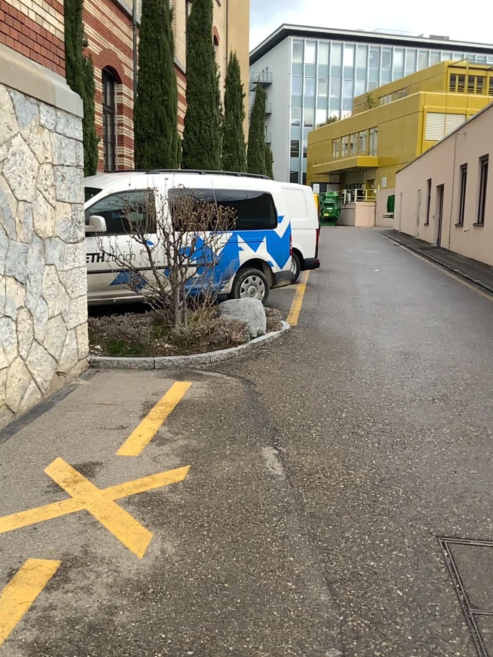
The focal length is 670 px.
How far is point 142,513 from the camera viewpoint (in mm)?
3300

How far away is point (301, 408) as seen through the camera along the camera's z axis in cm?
498

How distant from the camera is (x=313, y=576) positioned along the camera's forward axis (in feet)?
9.22

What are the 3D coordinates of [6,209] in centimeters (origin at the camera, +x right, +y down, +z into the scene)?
(-156, -77, 440)

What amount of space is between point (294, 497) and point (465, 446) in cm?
137

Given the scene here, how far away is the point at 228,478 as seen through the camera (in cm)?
375

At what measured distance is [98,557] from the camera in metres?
2.89

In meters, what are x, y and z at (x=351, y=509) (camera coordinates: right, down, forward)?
(0.54, 0.93, 3.43)

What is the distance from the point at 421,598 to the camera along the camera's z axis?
8.79ft

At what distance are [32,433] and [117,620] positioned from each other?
2089mm

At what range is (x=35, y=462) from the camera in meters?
3.88

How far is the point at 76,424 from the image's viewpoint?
4.50 meters

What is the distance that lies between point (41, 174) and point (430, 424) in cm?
331

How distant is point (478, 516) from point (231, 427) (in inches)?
68.2

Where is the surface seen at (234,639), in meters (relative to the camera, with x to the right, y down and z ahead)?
(-0.04, 1.10, 2.39)

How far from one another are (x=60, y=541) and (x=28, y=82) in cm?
313

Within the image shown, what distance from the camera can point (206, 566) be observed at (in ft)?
9.35
